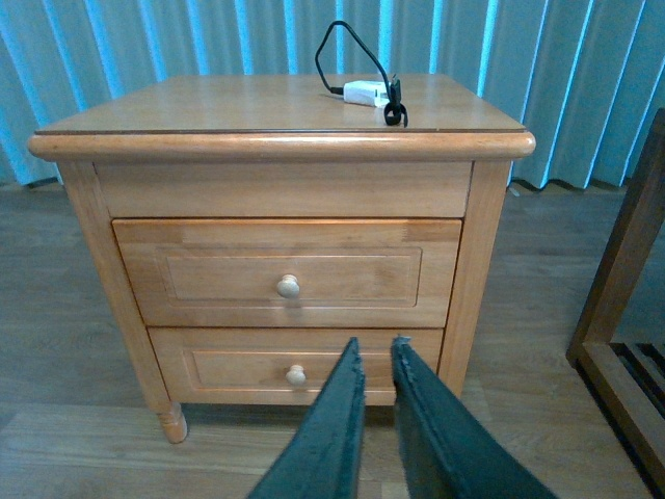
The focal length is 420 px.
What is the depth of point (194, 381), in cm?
57.0
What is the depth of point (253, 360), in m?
0.543
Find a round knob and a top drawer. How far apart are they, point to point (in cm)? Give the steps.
Round knob: at (287, 286), depth ~ 45.2 cm
Top drawer: at (250, 189), depth ~ 41.5 cm
Offset across the image ~ 10.5 cm
Depth offset = 45.2 - 41.5 = 3.7 cm
Straight-line distance = sqrt(offset across the image**2 + depth offset**2) = sqrt(10.5**2 + 3.7**2) = 11.1 cm
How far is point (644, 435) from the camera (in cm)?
60.5
